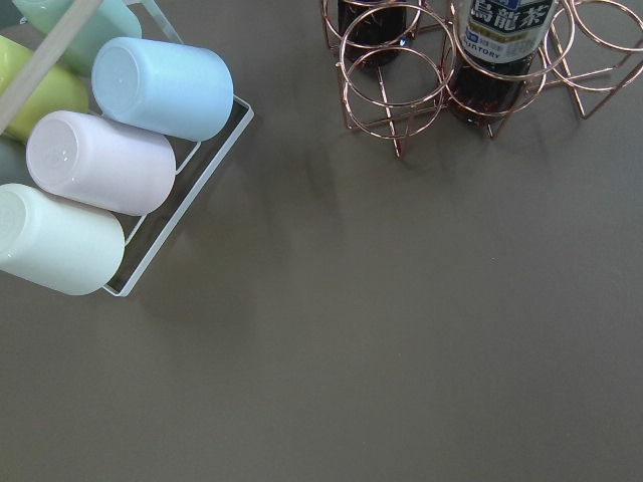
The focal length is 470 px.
measured depth of the spot at pixel 403,411 (millimetres):
411
larger camera distance the spot at pixel 517,43 or the spot at pixel 65,72:
spot at pixel 65,72
the spot at pixel 529,322 depth estimate (millimetres):
413
dist the spot at pixel 585,375 to the spot at pixel 297,321 (millimetres):
254
